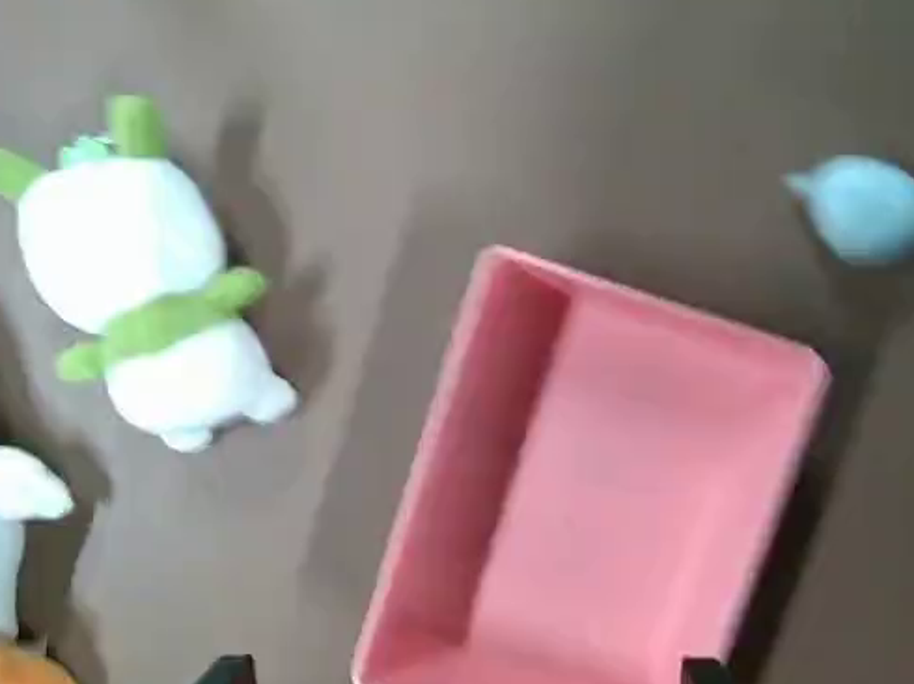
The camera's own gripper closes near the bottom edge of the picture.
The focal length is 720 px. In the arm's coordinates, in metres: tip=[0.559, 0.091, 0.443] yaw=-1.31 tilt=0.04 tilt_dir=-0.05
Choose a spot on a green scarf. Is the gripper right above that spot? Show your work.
Green scarf: at (168, 319)
Going straight down, the gripper lands at: (498, 439)
Gap right in the picture ≈ -0.223 m
Gap up in the picture ≈ 0.093 m
Picture right, in the arm's axes = (cos(yaw), sin(yaw)) = (cos(-1.31), sin(-1.31)) = (0.258, -0.966)
Picture up, in the arm's axes = (-sin(yaw), cos(yaw)) = (0.966, 0.258)
Move = gap right * picture right + gap up * picture up = -0.223 * (0.258, -0.966) + 0.093 * (0.966, 0.258) = (0.032, 0.239) m
Target = tip + move = (0.559, 0.091) + (0.032, 0.239) = (0.591, 0.330) m
Distance to move = sqrt(0.032^2 + 0.239^2) = 0.241 m
Lined up (within 0.02 m)? 0.241 >= 0.02, so no
